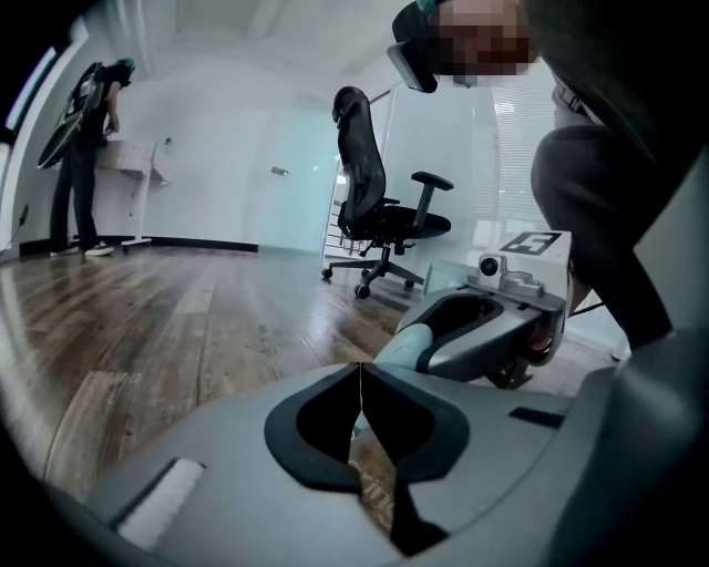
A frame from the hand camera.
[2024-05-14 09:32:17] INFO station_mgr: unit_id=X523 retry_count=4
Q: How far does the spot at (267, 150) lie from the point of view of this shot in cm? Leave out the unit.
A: 163.3
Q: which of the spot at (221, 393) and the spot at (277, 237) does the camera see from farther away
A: spot at (277, 237)
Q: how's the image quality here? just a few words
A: wide fisheye view, dark corners, slightly soft
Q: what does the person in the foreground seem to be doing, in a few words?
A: probably working with hand-held grippers
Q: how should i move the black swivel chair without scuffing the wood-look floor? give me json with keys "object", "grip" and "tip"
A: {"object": "black swivel chair", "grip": "hold the backrest", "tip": "roll it slowly on its casters instead of dragging it sideways"}
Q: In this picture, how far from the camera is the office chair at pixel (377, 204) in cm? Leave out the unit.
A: 71.8
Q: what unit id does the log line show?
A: the unit id in the log is X523.
